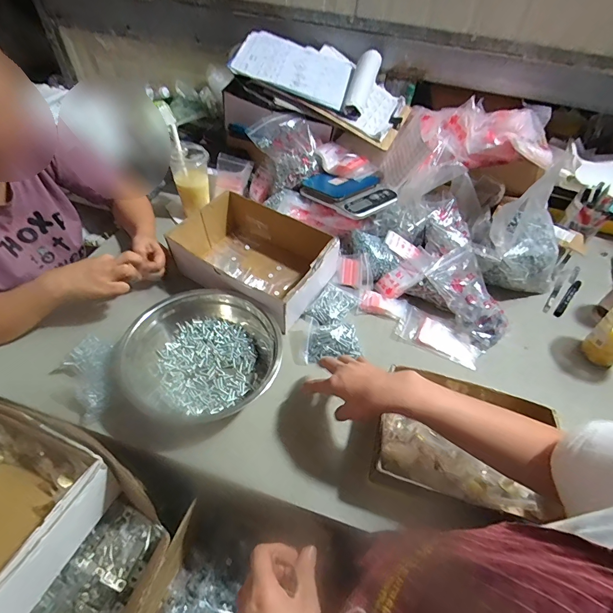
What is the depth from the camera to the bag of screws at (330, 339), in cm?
67.4
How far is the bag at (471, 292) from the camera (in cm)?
72.6
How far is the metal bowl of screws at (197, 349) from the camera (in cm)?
62.5
